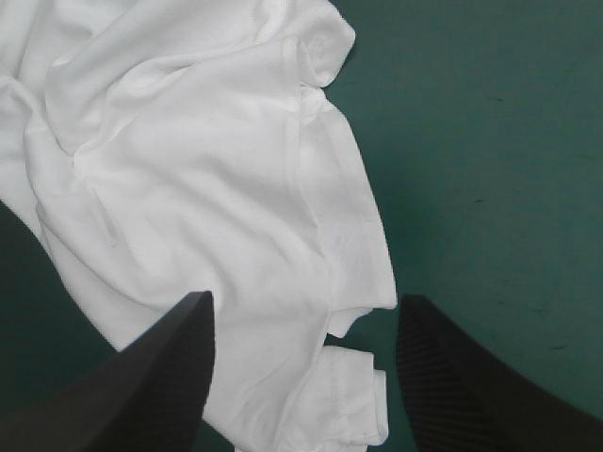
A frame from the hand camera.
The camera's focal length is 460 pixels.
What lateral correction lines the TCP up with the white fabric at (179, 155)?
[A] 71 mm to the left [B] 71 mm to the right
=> [A]
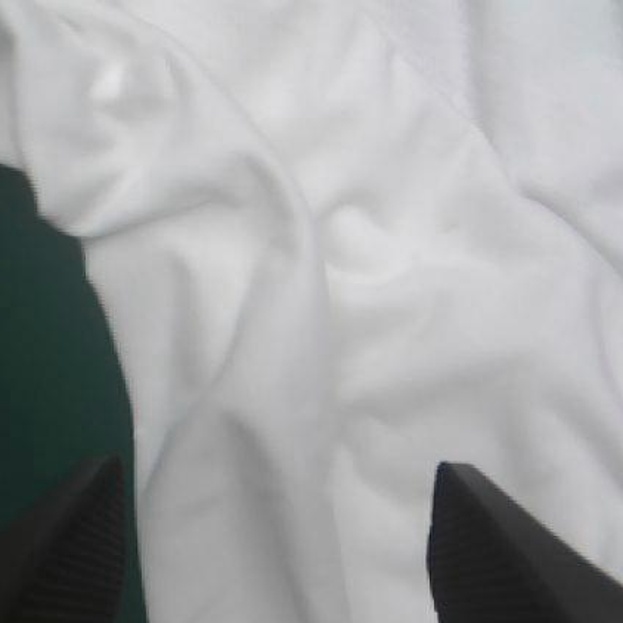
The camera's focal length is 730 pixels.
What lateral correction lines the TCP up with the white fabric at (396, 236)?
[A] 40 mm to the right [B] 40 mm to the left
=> [A]
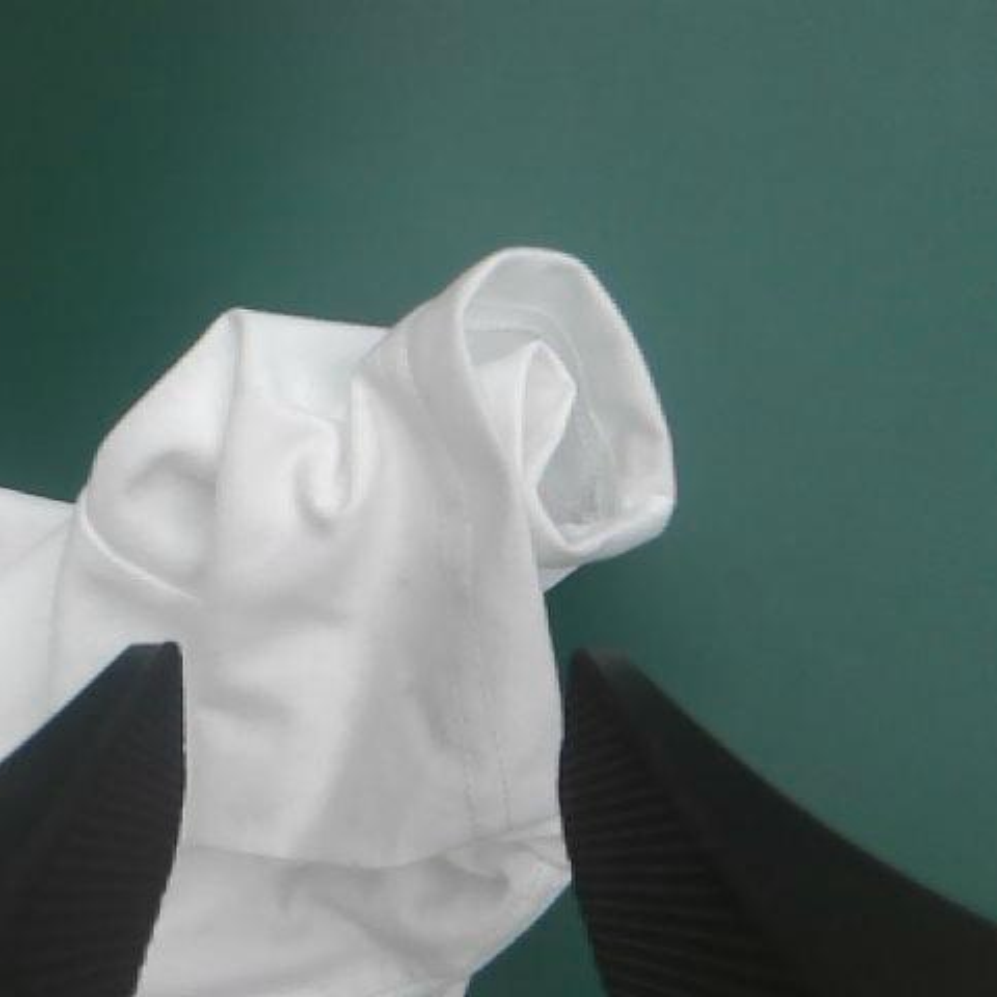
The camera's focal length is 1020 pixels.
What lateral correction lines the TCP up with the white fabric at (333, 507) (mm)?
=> 7 mm to the left.
